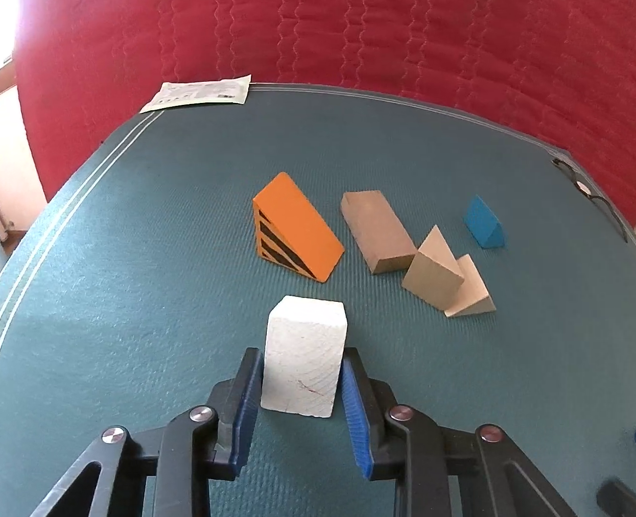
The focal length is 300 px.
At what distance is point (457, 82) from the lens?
1.330ft

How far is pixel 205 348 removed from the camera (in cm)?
12.8

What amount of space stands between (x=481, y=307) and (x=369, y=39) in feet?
1.398

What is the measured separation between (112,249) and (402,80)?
46.4 cm

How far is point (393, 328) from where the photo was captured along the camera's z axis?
0.146 meters

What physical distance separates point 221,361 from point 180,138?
9.47 inches

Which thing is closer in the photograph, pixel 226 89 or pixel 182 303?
pixel 182 303

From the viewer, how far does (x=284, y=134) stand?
0.281m

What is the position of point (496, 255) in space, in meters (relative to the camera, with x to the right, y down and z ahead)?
(0.131, -0.004, 0.193)

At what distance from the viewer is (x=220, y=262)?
164mm

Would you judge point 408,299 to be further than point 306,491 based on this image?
Yes

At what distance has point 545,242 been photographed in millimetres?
216

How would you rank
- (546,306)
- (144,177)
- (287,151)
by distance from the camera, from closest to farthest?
1. (546,306)
2. (144,177)
3. (287,151)

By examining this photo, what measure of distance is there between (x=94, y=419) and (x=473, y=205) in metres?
0.264

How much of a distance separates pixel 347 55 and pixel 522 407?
0.481 m

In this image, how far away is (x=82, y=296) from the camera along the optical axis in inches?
5.37

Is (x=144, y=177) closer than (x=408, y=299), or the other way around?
(x=408, y=299)

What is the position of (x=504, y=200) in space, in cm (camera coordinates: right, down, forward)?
(18.2, -5.9, 25.0)

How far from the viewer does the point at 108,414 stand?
0.098 m

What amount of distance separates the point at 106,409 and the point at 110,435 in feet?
0.196

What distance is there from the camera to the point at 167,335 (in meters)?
0.130

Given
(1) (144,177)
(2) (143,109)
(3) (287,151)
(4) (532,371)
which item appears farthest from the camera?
(2) (143,109)

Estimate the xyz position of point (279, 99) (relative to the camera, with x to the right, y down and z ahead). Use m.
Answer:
(-0.047, -0.208, 0.354)
